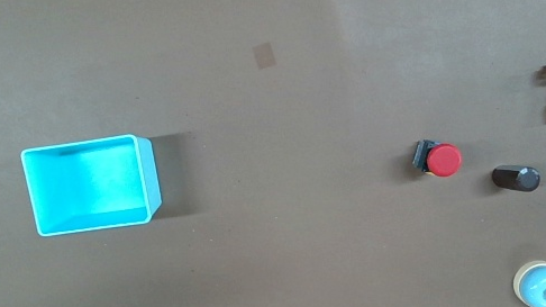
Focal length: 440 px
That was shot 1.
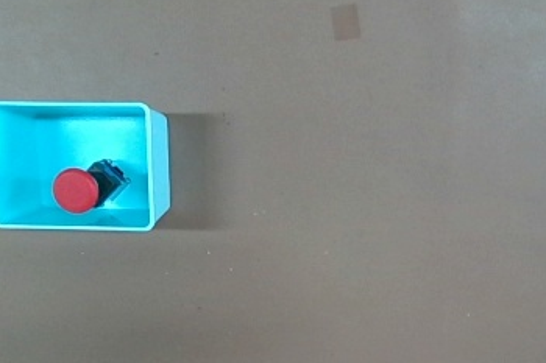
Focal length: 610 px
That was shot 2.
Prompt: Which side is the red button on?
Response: left

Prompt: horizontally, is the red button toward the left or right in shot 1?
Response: right

